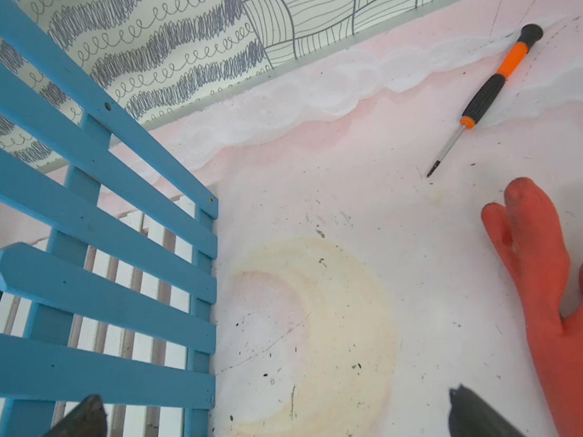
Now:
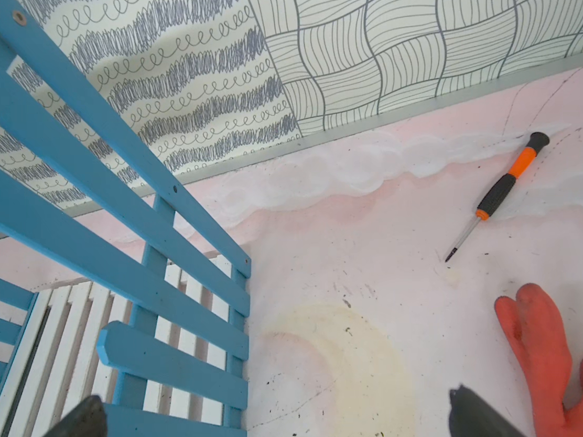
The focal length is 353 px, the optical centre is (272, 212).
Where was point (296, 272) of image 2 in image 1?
[266, 207]
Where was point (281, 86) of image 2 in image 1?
[241, 4]
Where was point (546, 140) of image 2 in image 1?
[539, 33]
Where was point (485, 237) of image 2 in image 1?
[471, 146]
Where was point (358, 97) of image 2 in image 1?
[329, 13]
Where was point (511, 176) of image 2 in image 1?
[500, 76]
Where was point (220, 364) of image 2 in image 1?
[183, 307]
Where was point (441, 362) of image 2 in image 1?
[423, 284]
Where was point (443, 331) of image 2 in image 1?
[426, 251]
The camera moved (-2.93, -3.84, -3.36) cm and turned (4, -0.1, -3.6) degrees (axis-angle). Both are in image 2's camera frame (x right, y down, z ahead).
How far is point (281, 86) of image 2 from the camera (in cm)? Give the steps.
Same point in image 1: (241, 4)
Lens distortion: small, but non-square pixels can throw off triangulation
Depth ≈ 40.4 cm
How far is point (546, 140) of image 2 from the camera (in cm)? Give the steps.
Same point in image 1: (539, 33)
Lens distortion: small, but non-square pixels can throw off triangulation
Depth ≈ 31.8 cm
